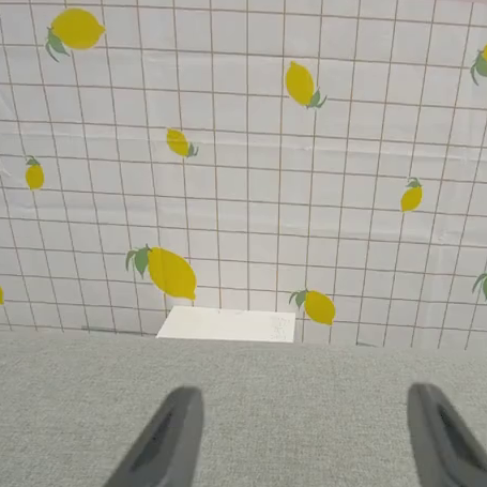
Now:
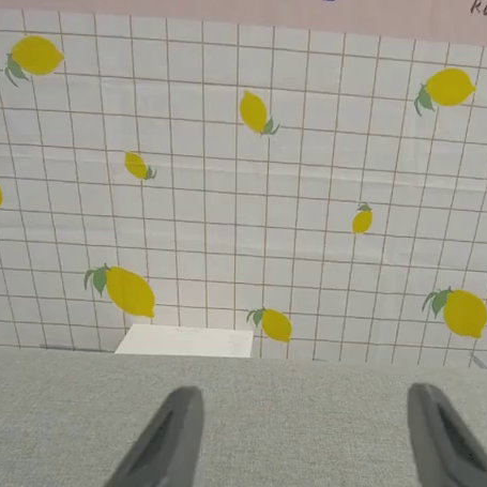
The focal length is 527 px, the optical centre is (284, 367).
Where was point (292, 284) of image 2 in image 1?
[337, 264]
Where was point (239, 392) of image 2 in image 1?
[297, 380]
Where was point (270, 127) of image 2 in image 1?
[316, 100]
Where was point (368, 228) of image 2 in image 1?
[418, 205]
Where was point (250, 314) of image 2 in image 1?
[293, 295]
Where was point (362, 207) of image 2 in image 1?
[412, 183]
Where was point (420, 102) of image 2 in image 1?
[476, 69]
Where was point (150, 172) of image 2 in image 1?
[192, 149]
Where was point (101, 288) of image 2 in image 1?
[142, 269]
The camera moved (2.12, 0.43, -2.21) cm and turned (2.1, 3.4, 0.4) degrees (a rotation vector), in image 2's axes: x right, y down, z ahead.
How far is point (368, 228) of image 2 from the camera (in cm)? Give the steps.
Match in image 1: (418, 205)
Lens distortion: small
Corrected for the turn = (418, 205) rotated by (-2.1, -3.4, -0.4) degrees = (383, 227)
Parallax in x = 383 − 368 = 15 px
Pixels from centre = 383 − 284 = 99 px
Depth = (focal length × move right − pixels from centre × move ahead) ÷ parallax = (527 × 2.12 − 99 × (-2.21)) ÷ 15 = (1117.24 − (-218.79)) ÷ 15 = 1336.03 ÷ 15 = 89.1 cm
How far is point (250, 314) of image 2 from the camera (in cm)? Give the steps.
Match in image 1: (293, 295)
Lens distortion: small
Corrected for the turn = (293, 295) rotated by (-2.1, -3.4, -0.4) degrees = (261, 315)
Parallax in x = 261 − 250 = 11 px
Pixels from centre = 261 − 284 = -23 px
Depth = (focal length × move right − pixels from centre × move ahead) ÷ parallax = (527 × 2.12 − (-23) × (-2.21)) ÷ 11 = (1117.24 − 50.83) ÷ 11 = 1066.41 ÷ 11 = 96.9 cm
